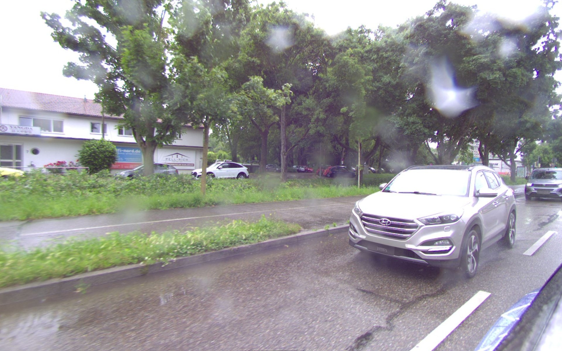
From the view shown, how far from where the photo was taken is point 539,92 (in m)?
18.7

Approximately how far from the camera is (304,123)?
21595mm

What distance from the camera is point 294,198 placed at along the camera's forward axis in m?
12.3

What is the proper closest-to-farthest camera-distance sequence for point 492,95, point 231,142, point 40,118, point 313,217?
point 313,217, point 492,95, point 40,118, point 231,142

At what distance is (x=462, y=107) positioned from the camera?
21416 millimetres

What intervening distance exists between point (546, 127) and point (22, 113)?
55316 millimetres

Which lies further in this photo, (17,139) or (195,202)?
(17,139)

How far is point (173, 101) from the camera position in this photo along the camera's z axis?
8.08 meters

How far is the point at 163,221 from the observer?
7.00 meters

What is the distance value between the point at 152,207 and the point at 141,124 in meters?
9.79

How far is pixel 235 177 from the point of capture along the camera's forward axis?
1991 cm

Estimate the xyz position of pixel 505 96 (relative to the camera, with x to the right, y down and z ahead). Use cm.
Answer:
(1418, -480, 1853)

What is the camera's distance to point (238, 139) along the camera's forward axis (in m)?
57.8

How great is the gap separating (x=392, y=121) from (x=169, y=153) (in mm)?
21637

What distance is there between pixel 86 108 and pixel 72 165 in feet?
42.3

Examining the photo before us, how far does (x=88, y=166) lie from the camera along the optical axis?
77.3ft

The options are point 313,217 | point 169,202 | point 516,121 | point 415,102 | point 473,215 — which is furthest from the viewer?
point 516,121

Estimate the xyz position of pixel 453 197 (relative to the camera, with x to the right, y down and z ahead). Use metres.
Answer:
(2.67, 0.32, 4.55)

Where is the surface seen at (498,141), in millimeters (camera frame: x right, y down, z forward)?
(20913, -3165, 28245)

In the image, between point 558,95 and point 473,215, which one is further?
point 558,95

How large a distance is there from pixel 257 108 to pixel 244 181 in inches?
459

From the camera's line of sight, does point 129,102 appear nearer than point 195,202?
No

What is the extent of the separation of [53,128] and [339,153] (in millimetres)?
57980
